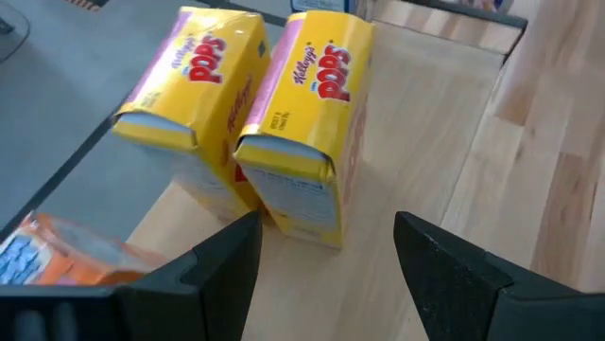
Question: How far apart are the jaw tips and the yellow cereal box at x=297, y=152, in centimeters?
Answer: 3.0

